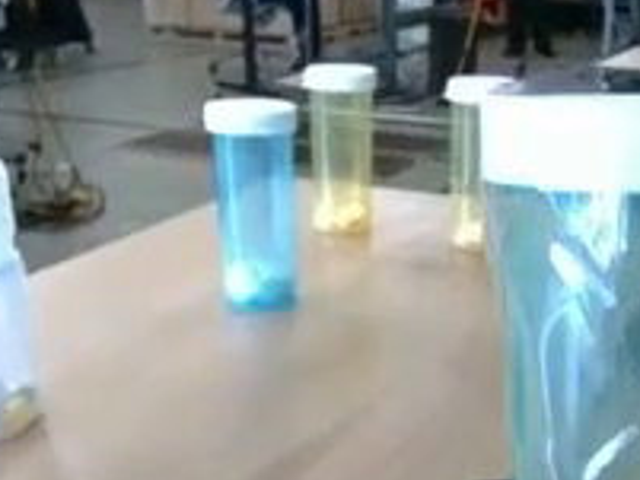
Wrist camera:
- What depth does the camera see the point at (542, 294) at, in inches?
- Around 3.3 in.
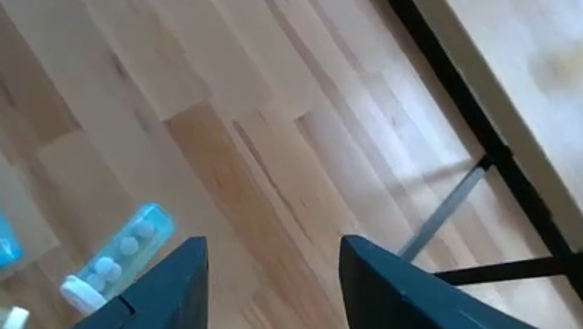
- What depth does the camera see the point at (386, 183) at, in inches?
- Around 14.9 in.
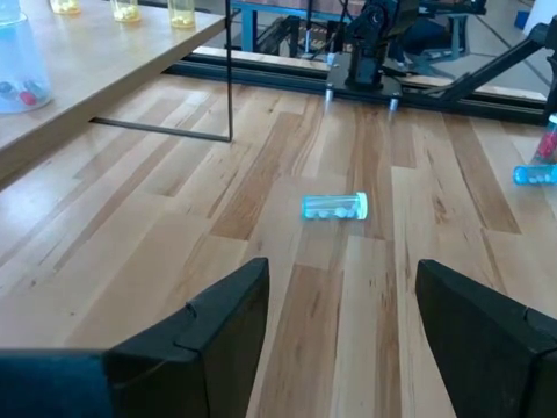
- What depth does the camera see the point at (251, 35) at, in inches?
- Around 63.7 in.
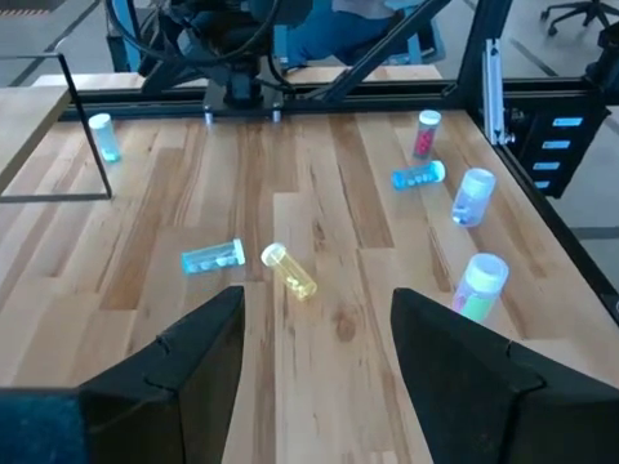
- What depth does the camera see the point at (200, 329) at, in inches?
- Around 3.1 in.
